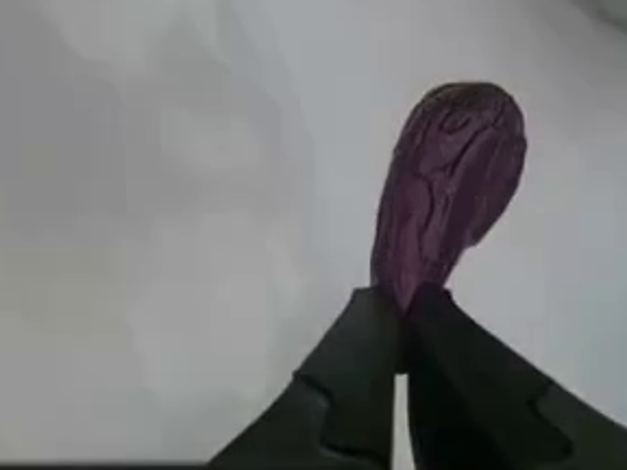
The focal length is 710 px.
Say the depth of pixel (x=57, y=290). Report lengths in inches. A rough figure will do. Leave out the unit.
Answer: 8
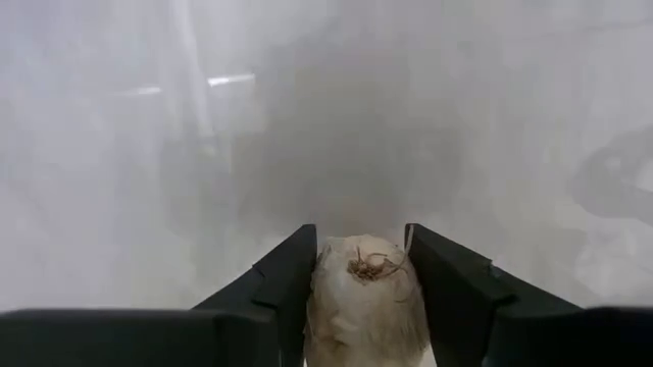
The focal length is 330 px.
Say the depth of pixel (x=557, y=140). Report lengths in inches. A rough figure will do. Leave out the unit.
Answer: 5
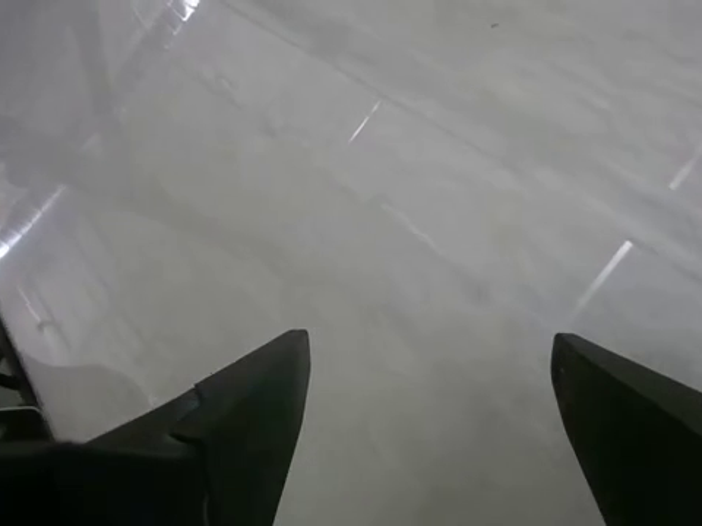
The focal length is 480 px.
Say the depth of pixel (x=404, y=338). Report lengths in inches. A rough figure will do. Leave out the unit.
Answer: 6
